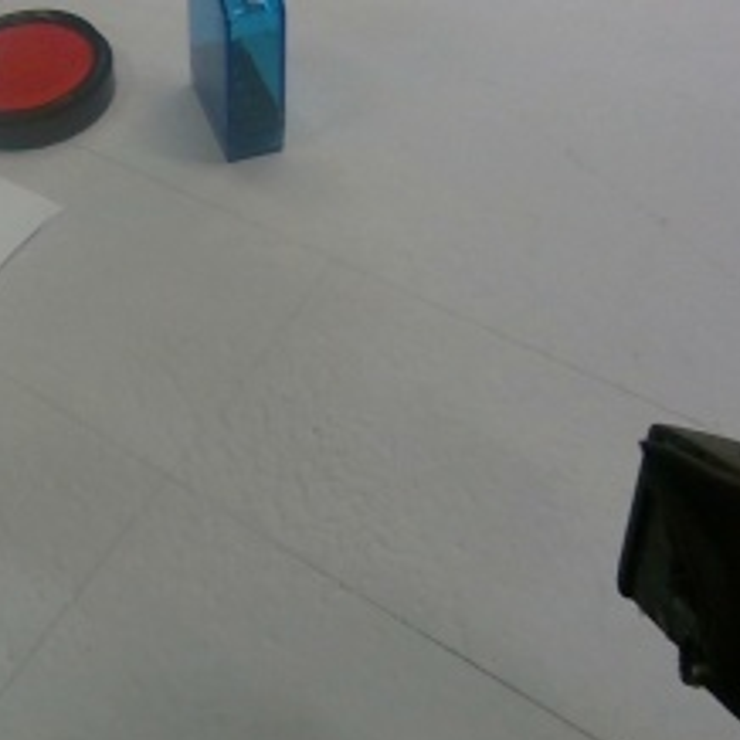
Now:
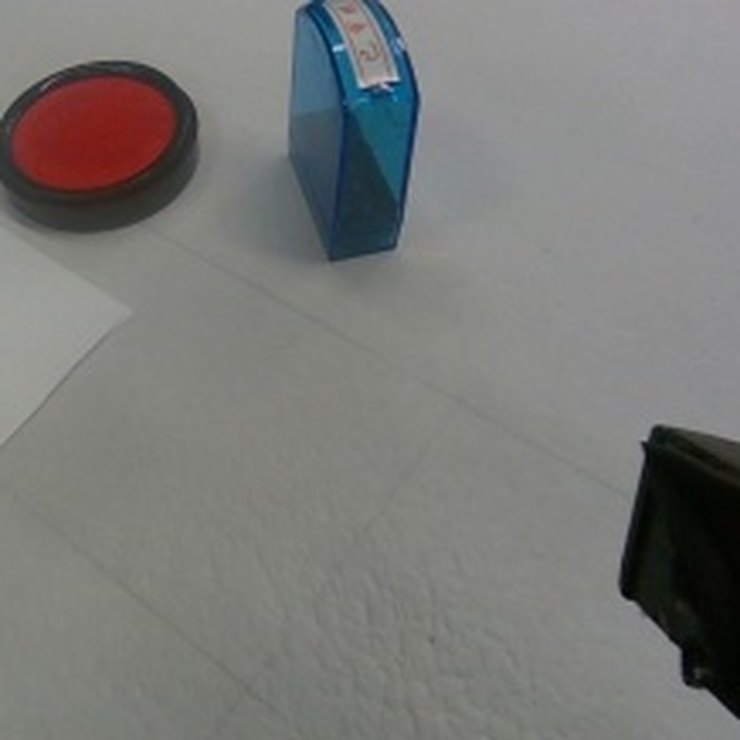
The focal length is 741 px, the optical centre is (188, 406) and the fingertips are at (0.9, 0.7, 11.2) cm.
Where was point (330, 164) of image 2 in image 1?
[220, 75]
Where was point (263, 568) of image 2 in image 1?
[177, 390]
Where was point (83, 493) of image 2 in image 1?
[24, 346]
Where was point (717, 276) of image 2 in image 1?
[537, 160]
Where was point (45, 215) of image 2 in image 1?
out of view
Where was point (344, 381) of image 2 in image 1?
[241, 250]
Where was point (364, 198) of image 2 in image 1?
[250, 102]
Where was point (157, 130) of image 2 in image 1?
[77, 63]
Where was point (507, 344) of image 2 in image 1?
[373, 216]
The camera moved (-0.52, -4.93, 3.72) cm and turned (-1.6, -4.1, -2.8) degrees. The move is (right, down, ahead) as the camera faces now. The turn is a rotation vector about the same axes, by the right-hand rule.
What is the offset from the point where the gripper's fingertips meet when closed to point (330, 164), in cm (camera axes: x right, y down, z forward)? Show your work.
Same point in image 1: (220, 75)
Lens distortion: small
With the camera's turn undone = (220, 75) rotated by (1.6, 4.1, 2.8) degrees = (291, 51)
Shift in y = 51 - 164 = -113 px
Pixels from centre = 51 - 406 = -355 px
Depth = (focal length * move down - pixels from centre * move ahead) / shift = (741 * (-4.93) - (-355) * 3.72) / (-113) = (-3653.13 - (-1320.6)) / (-113) = -2332.53 / (-113) = 20.6 cm
Right of the camera = (x - centre x) * depth / focal length = (330 - 188) * 20.6 / 741 = 3.9 cm
Down from the camera = (y - centre y) * depth / focal length = (164 - 406) * 20.6 / 741 = -6.7 cm
Offset = (right, down, depth) - fingertips = (3.9, -6.7, 20.6) - (0.9, 0.7, 11.2) = (3.0, -7.4, 9.4) cm
Between the fingers? no
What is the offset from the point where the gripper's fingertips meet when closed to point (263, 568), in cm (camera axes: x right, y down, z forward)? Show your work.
Same point in image 1: (177, 390)
Lens distortion: small
With the camera's turn undone = (177, 390) rotated by (1.6, 4.1, 2.8) degrees = (231, 370)
Shift in y = 370 - 568 = -198 px
Pixels from centre = 370 - 406 = -36 px
Depth = (focal length * move down - pixels from centre * move ahead) / shift = (741 * (-4.93) - (-36) * 3.72) / (-198) = (-3653.13 - (-133.92)) / (-198) = -3519.21 / (-198) = 17.8 cm
Right of the camera = (x - centre x) * depth / focal length = (263 - 188) * 17.8 / 741 = 1.8 cm
Down from the camera = (y - centre y) * depth / focal length = (568 - 406) * 17.8 / 741 = 3.9 cm
Offset = (right, down, depth) - fingertips = (1.8, 3.9, 17.8) - (0.9, 0.7, 11.2) = (0.9, 3.2, 6.6) cm
Between the fingers? no
